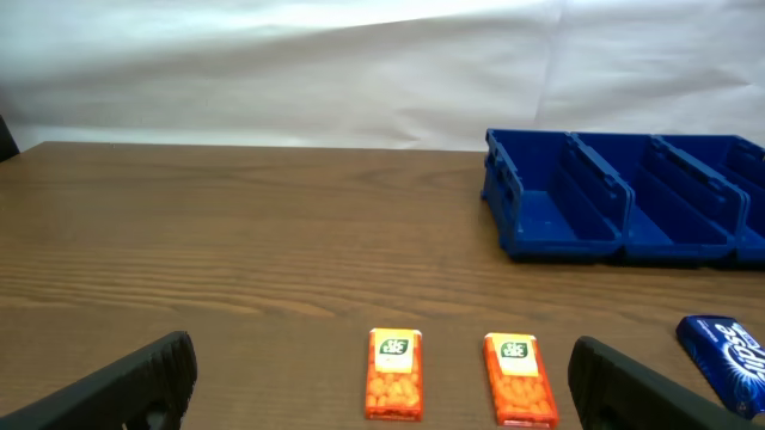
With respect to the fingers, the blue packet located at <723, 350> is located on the right.
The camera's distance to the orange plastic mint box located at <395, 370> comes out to 265 mm.
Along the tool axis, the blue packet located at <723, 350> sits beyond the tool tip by 137 mm.
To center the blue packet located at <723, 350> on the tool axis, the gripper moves 229 mm to the right and 124 mm down.
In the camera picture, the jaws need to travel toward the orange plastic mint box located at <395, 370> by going down.
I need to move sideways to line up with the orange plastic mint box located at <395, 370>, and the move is 6 mm to the right.
